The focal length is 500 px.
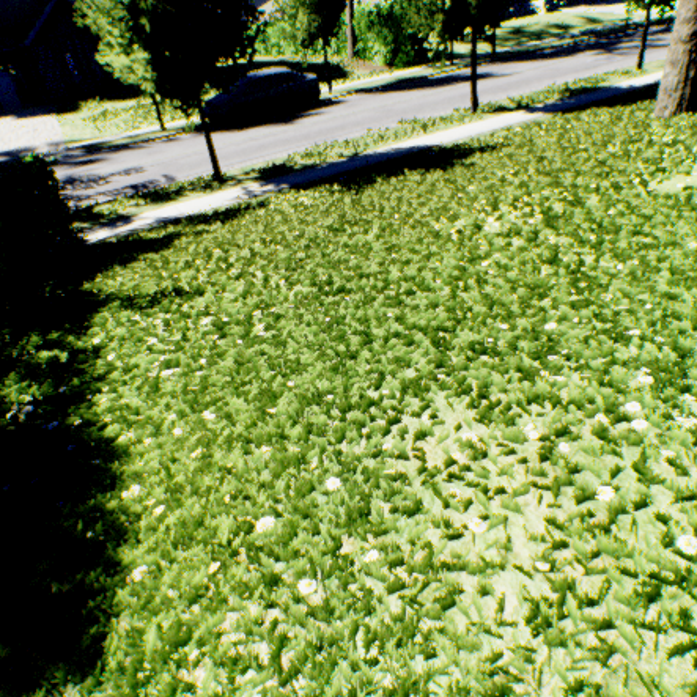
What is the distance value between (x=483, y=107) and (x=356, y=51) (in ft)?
64.9

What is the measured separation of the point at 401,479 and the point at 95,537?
1690 mm

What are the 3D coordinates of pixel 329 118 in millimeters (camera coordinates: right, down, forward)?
(-717, -8569, 18692)

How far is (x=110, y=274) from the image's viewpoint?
301 inches

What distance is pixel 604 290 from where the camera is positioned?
4.11 metres

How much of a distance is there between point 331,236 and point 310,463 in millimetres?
4845

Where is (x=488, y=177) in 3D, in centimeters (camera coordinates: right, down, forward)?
(243, -300, 882)

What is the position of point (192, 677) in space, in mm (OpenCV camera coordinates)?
(-614, 1291, 1972)

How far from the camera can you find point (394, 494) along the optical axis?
8.59 ft

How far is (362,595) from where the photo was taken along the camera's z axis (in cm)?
217

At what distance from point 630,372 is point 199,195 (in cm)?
1087

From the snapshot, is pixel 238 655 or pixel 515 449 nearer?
pixel 238 655

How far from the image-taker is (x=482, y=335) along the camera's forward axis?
3.83 meters

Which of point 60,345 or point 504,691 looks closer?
point 504,691

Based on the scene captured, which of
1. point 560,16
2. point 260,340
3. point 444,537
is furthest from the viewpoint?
point 560,16

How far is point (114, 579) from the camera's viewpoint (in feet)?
7.99

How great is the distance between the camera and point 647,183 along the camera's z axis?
6.58 m

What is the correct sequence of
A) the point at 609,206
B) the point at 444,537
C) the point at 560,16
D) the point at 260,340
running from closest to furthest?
the point at 444,537 < the point at 260,340 < the point at 609,206 < the point at 560,16

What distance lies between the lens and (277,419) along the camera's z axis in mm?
3314

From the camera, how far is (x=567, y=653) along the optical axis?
6.08 ft

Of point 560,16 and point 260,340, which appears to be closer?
point 260,340

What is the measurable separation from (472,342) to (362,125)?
49.3ft

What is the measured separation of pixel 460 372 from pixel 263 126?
1849cm
